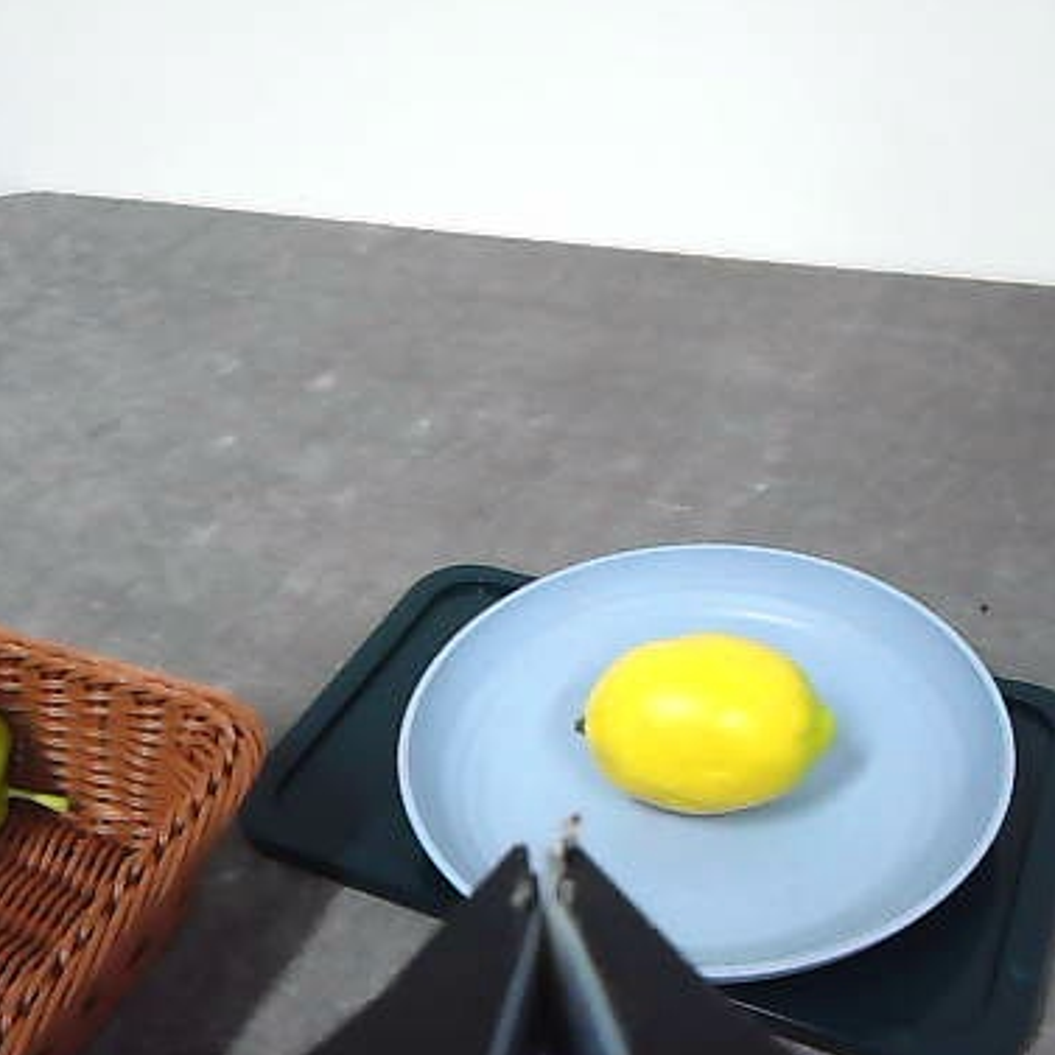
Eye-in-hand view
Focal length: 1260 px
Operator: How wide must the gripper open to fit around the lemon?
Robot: 80 mm
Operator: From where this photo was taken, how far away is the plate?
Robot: 411 mm
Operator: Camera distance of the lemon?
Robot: 385 mm
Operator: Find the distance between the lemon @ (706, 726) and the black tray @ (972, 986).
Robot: 106 mm
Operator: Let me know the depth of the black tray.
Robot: 365 mm
